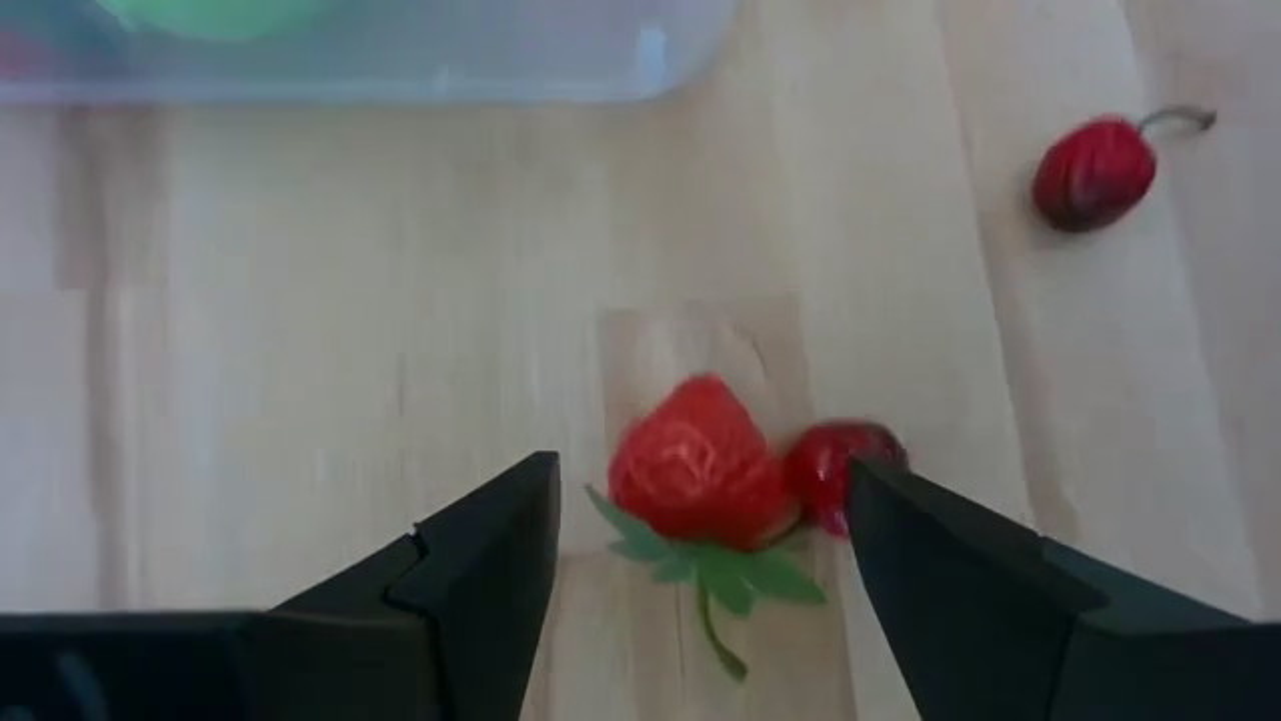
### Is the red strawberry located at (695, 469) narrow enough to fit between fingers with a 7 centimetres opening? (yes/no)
Yes

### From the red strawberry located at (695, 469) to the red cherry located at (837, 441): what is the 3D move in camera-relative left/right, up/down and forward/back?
2.8 centimetres to the right; 0.3 centimetres up; 1.4 centimetres forward

